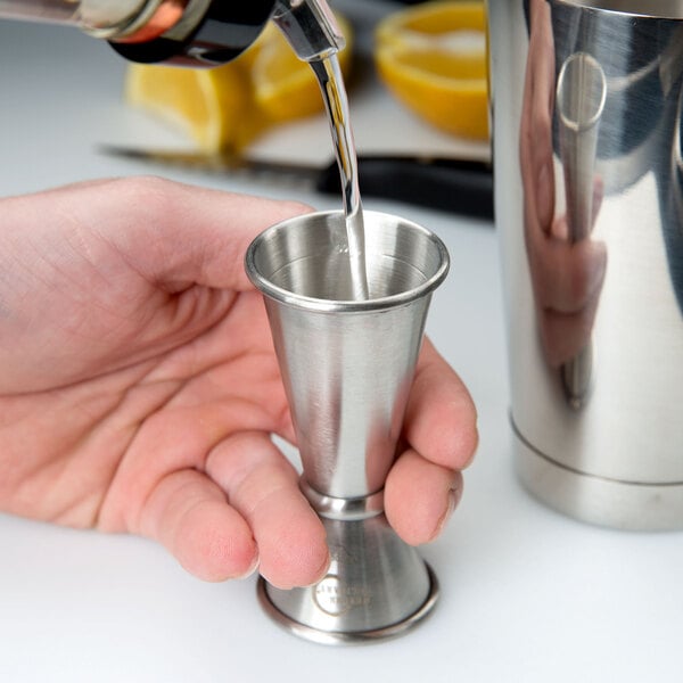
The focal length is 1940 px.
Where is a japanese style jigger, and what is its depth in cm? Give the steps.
Position in the image: (348, 410)
Endpoints: (338, 212), (355, 639)
Size in the image = √((355 − 338)² + (639 − 212)²) = 427 px
Physical size ≈ 9.3 cm
Distance from the camera = focal length × physical size ÷ size in the image = 1940 × 9.3 ÷ 427 = 42.3 cm
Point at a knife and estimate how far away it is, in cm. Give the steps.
Position in the image: (373, 175)
Endpoints: (100, 148), (490, 189)
Size in the image = √((490 − 100)² + (189 − 148)²) = 392 px
Physical size ≈ 12.2 cm
Distance from the camera = focal length × physical size ÷ size in the image = 1940 × 12.2 ÷ 392 = 60.4 cm
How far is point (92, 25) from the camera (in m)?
0.365
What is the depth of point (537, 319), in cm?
45.8
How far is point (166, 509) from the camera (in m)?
0.449
